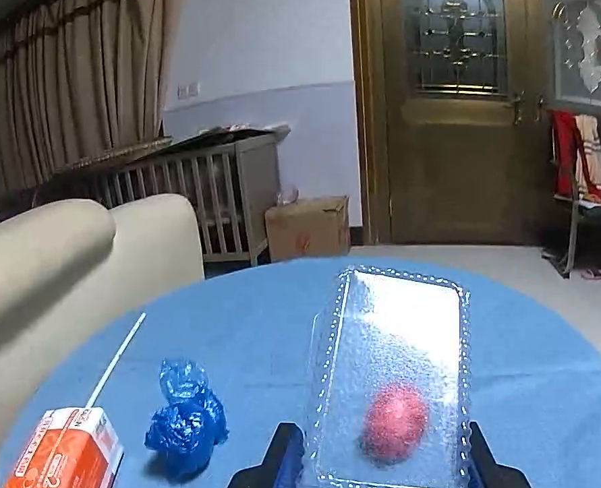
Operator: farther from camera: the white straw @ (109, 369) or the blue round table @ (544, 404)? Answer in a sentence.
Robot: That would be the white straw.
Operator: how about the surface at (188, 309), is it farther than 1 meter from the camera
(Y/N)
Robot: N
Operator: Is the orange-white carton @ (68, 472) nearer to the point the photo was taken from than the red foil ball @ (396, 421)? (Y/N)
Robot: N
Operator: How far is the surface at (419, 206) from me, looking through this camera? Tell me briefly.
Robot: 2.774 meters.
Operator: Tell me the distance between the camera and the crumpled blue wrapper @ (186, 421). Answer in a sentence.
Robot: It's about 0.380 meters away.
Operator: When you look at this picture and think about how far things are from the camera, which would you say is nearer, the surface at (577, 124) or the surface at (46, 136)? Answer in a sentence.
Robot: The surface at (577, 124) is closer.
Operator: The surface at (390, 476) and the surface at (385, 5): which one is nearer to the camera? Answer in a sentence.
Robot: The nearer one is the surface at (390, 476).
